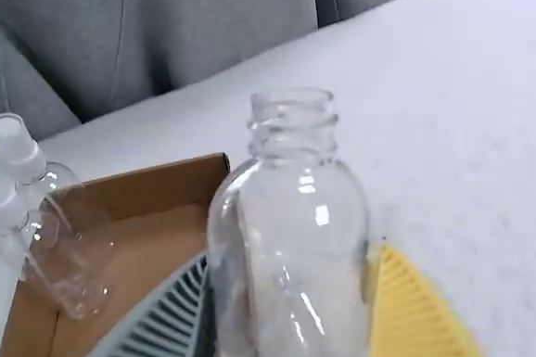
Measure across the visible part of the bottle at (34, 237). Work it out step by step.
Physical size ≈ 4.3 cm
Endpoints: (9, 264), (55, 216)
Size in pixels = √((55 - 9)² + (264 - 216)²) = 66 px
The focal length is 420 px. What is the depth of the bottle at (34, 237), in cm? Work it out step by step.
Distance = focal length · physical size / size in pixels = 420 · 4.3 / 66 = 27.4 cm
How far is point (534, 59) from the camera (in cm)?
45.3
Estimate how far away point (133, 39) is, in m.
0.444
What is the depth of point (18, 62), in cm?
41.4
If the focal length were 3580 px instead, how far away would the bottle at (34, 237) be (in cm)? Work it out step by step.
Distance = focal length · physical size / size in pixels = 3580 · 4.3 / 66 = 233.2 cm
